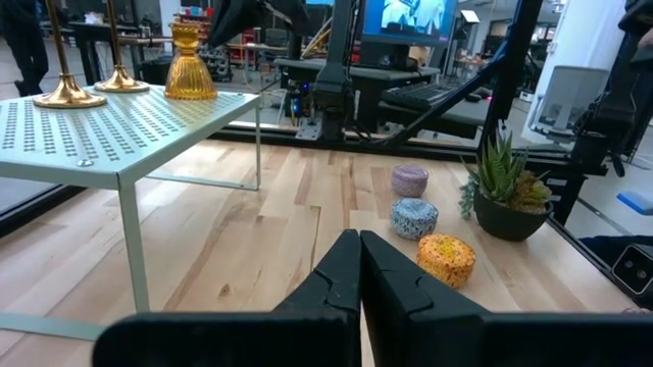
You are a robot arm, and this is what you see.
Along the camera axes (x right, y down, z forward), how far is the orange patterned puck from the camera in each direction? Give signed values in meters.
(0.127, 0.076, 0.362)
